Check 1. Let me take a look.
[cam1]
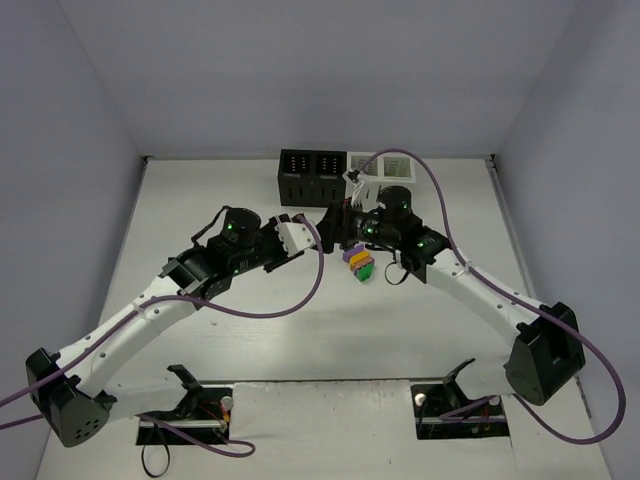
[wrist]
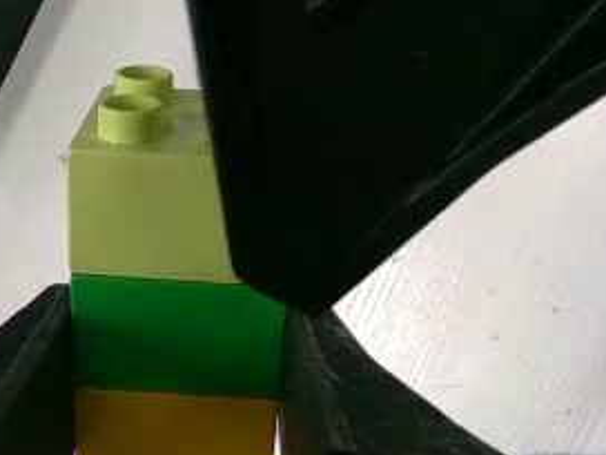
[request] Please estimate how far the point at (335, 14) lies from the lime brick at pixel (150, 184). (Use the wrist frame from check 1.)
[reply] Approximately 4.9 centimeters
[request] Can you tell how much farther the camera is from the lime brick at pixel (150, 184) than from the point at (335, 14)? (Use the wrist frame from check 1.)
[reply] Approximately 4.2 centimeters
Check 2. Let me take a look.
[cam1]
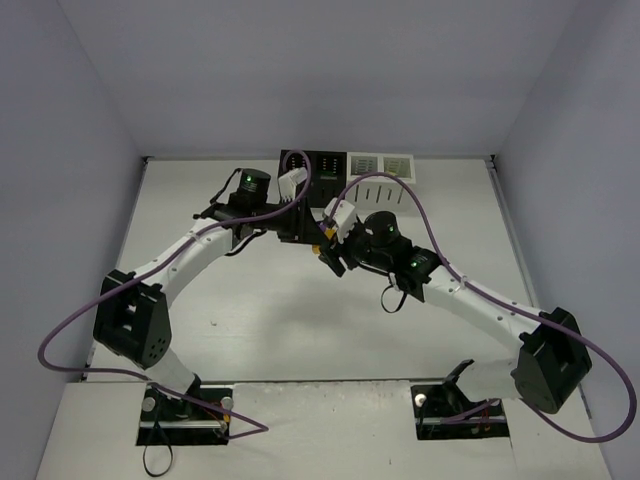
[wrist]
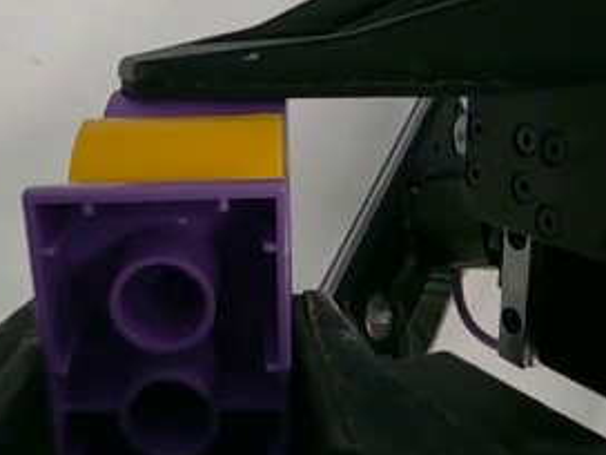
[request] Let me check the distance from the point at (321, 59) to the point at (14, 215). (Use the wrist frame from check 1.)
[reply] Approximately 41.1 centimeters
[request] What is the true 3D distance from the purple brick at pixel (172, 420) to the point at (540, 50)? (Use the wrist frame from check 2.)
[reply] Approximately 7.5 centimeters
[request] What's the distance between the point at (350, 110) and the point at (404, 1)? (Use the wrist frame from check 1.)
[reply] Approximately 1.1 centimeters
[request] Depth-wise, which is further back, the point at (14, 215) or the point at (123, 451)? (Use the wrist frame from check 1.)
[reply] The point at (14, 215)
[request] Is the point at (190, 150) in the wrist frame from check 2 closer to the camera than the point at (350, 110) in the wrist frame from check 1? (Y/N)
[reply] N
